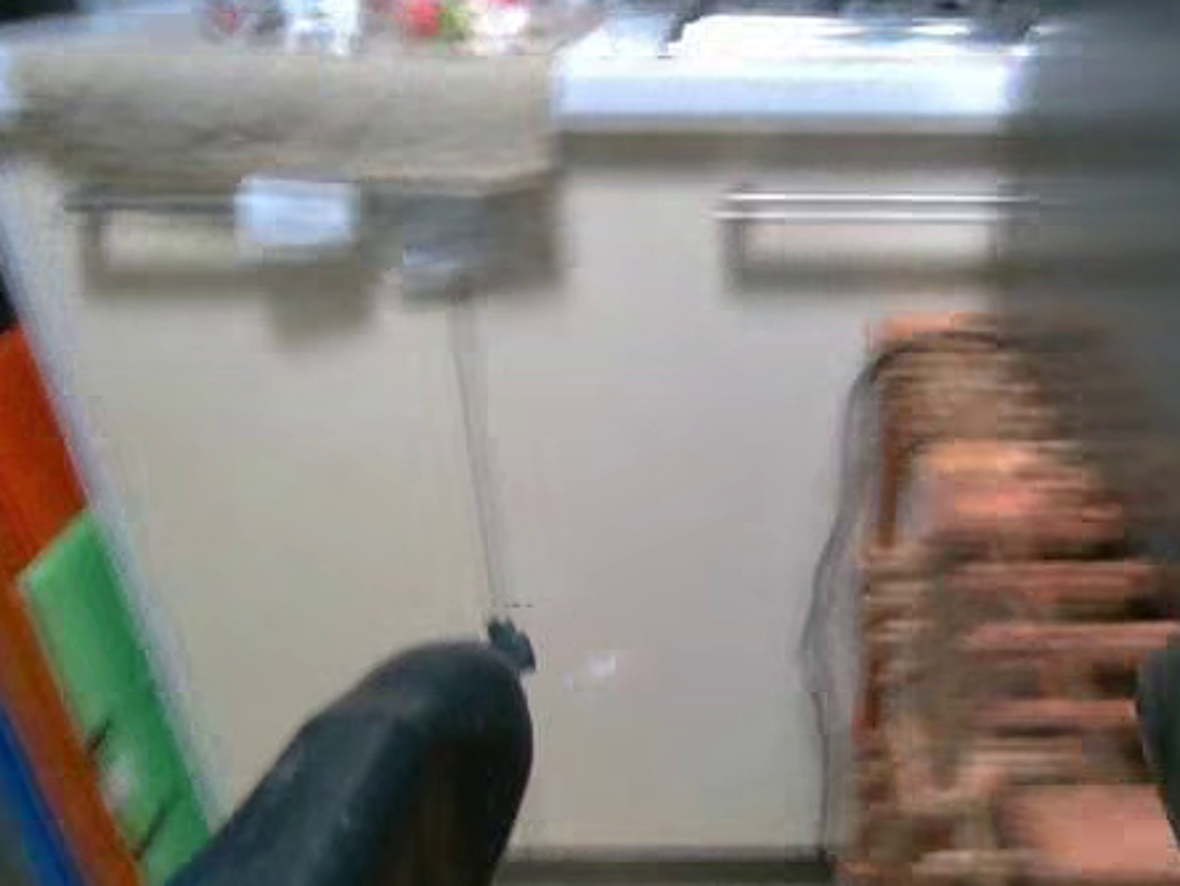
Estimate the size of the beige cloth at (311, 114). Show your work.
Real span ≈ 33.8 cm
Endpoints: (24, 112), (549, 117)
Span in the image = sqrt((549 - 24)^2 + (117 - 112)^2) = 525 px
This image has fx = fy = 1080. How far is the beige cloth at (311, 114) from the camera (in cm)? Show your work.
Distance = focal length * real span / span in the image = 1080 * 33.8 / 525 = 69.5 cm
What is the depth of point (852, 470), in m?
0.802
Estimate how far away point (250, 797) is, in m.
0.071
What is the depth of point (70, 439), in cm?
80.5
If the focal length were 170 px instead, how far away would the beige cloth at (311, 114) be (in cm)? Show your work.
Distance = focal length * real span / span in the image = 170 * 33.8 / 525 = 10.9 cm
